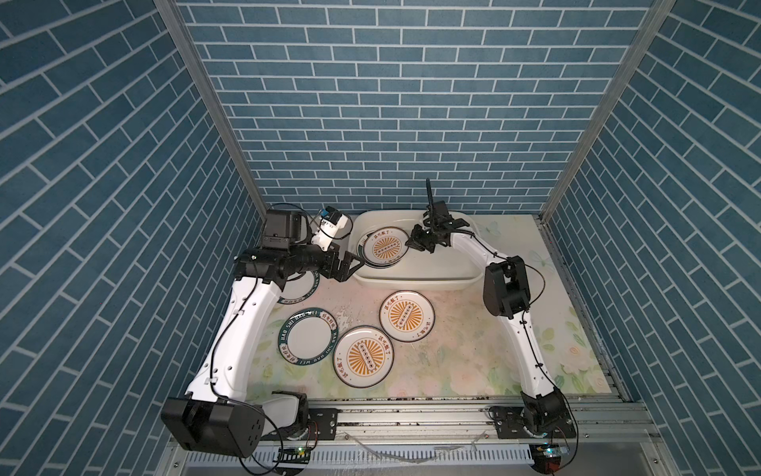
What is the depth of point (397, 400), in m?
0.82
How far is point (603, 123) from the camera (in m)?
0.93
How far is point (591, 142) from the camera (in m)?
0.98
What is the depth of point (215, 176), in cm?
92.6
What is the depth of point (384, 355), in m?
0.86
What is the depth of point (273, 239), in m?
0.55
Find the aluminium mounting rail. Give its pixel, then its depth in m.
(600, 421), 0.772 m
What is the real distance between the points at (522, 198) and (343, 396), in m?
0.99
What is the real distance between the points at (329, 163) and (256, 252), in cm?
65.2
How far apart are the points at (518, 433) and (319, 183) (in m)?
1.02
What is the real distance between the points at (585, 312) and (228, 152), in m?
1.35
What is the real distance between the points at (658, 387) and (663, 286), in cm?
26.0
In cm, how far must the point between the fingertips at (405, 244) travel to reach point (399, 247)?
2.9
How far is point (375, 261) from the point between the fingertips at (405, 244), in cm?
12.8
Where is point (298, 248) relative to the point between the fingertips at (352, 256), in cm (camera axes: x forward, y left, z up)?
-13.0, 9.2, 2.1
